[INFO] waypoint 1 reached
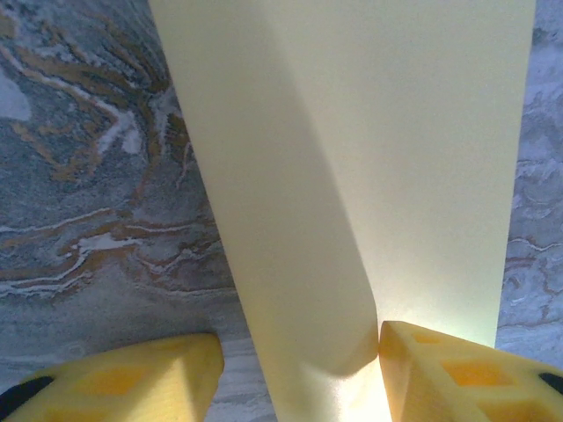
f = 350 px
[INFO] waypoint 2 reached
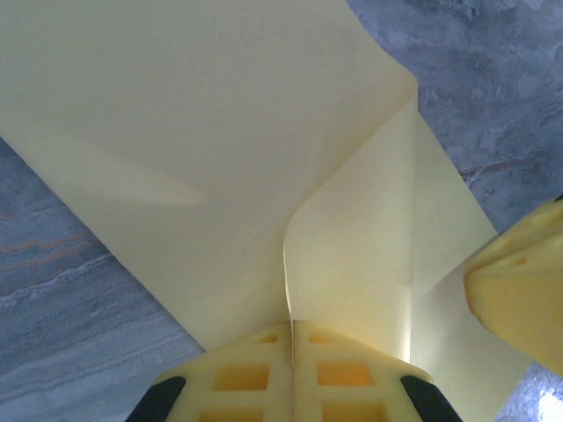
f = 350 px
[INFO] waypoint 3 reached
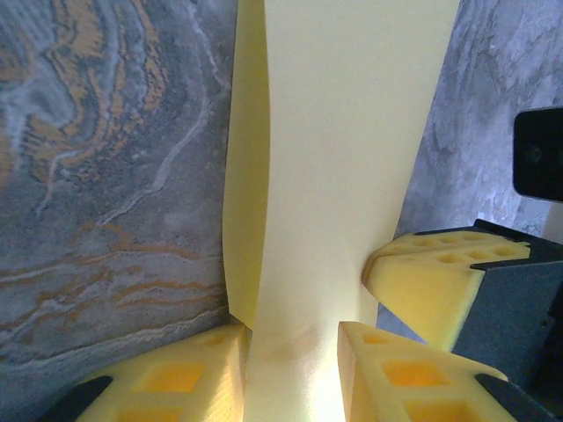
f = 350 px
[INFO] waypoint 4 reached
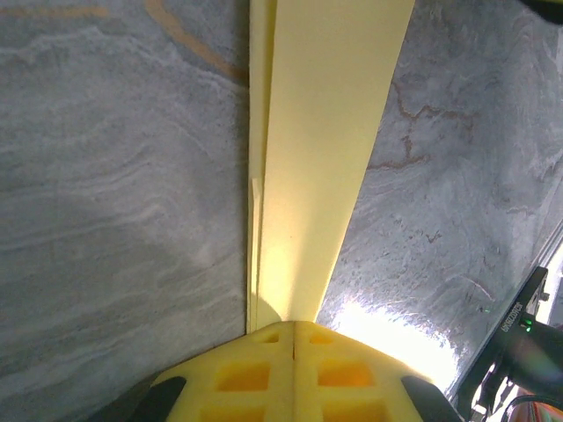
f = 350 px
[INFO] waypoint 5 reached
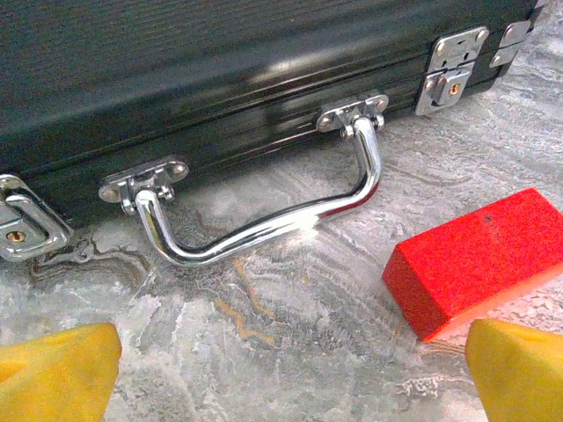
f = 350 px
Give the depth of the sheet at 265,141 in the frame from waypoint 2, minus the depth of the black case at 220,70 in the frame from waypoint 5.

-2.5 centimeters

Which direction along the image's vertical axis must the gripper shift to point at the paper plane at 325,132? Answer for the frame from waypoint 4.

Up

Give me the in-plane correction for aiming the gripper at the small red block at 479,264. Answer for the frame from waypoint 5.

Right by 6.2 centimeters, up by 0.8 centimeters

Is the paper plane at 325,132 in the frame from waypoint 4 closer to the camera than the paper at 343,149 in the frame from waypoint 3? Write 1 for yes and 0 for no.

1

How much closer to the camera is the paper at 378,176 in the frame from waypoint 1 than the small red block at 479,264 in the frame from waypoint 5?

2.5 centimeters

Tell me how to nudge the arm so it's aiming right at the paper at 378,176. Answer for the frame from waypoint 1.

Right by 2.2 centimeters, up by 4.2 centimeters

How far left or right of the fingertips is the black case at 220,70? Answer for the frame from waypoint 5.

Left by 2.5 centimeters

